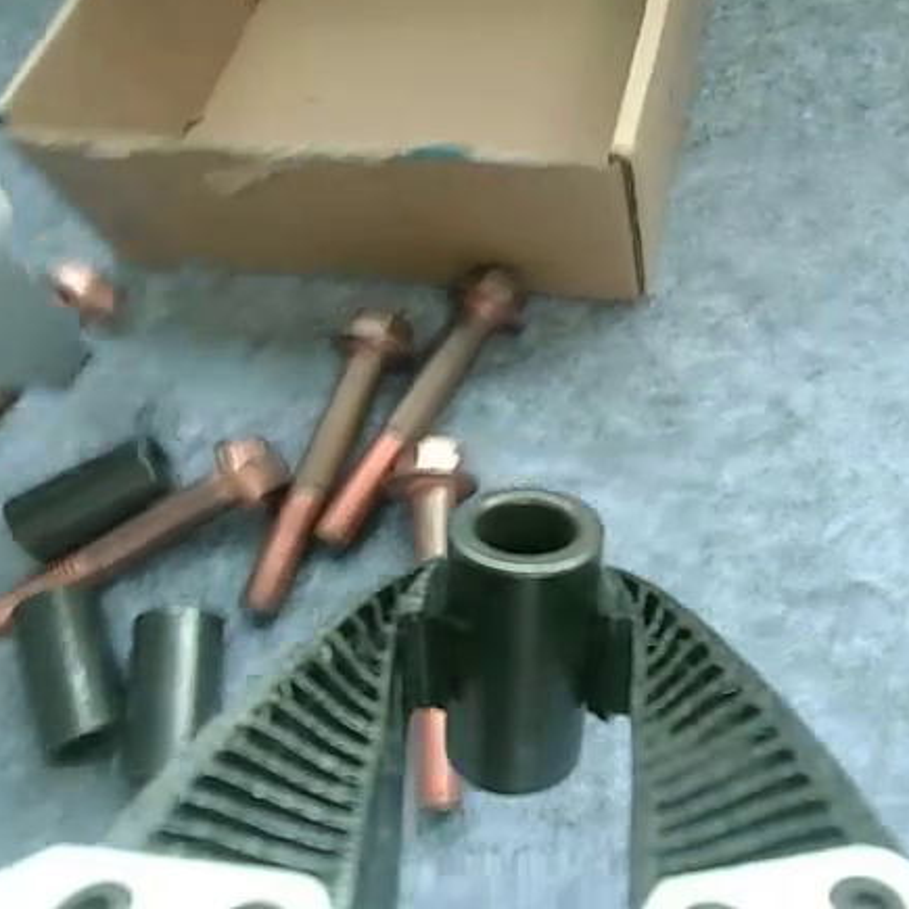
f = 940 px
Which is nearer in depth, the copper bolt at (251, 471) or the box? copper bolt
teleop here, will the dark cylindrical metal sleeve at (76, 506) fit between the pads at 3 centimeters open? Return a boolean. True
How far does the dark cylindrical metal sleeve at (76, 506) lie from the point of view of this shot? (Unit: cm) A rough figure will do. Number only. 21
how far is it the dark cylindrical metal sleeve at (76, 506) to the box at (402, 92)
(Unit: cm) A rough figure will do. Number only. 15
